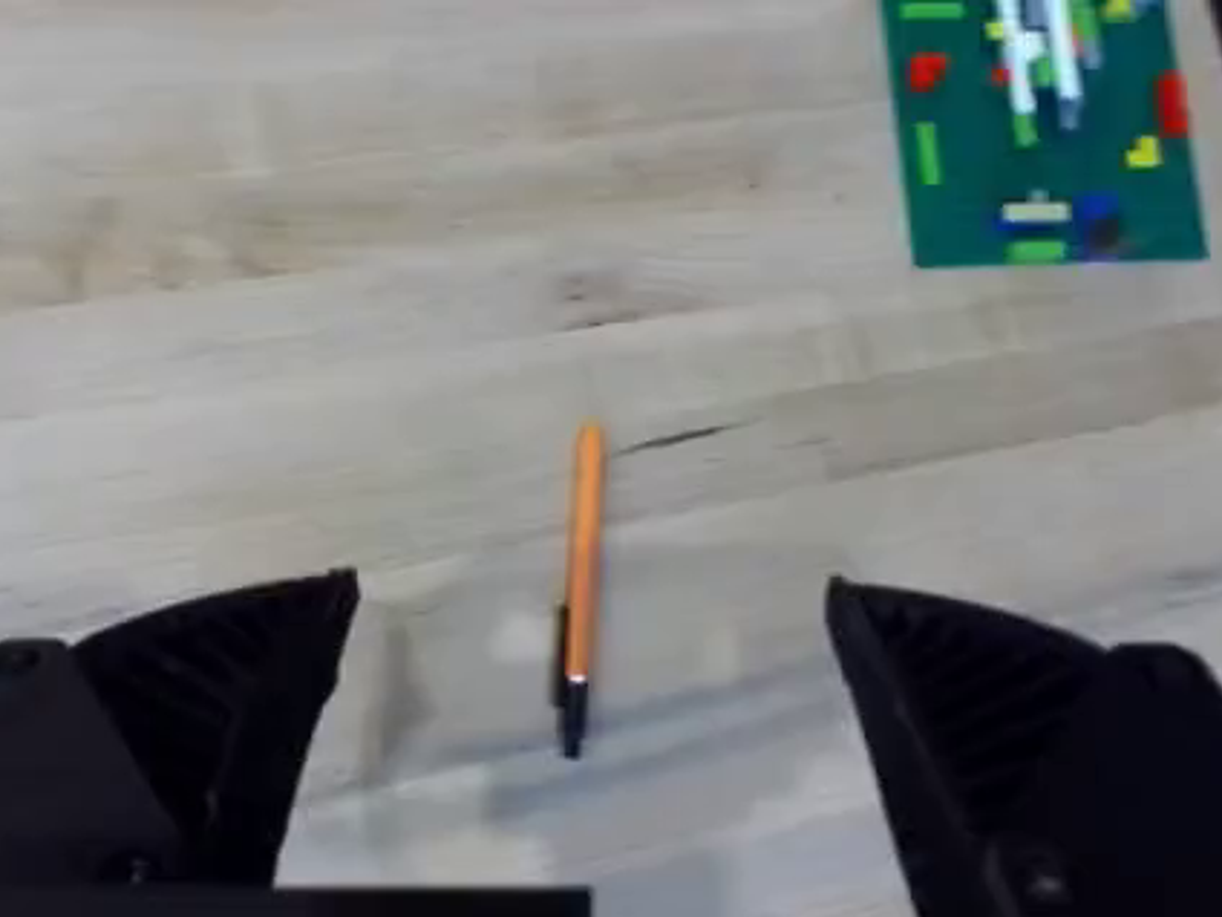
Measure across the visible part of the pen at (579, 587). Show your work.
True size ≈ 14.4 cm
Edge pixels: (565, 756), (594, 426)
Size in pixels = √((594 - 565)² + (756 - 426)²) = 331 px
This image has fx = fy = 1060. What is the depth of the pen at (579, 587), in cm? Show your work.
Depth = focal length · true size / size in pixels = 1060 · 14.4 / 331 = 46.1 cm
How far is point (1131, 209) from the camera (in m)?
0.534
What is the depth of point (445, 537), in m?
0.459
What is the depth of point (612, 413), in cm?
47.9
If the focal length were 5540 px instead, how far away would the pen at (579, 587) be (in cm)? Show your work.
Depth = focal length · true size / size in pixels = 5540 · 14.4 / 331 = 241.0 cm
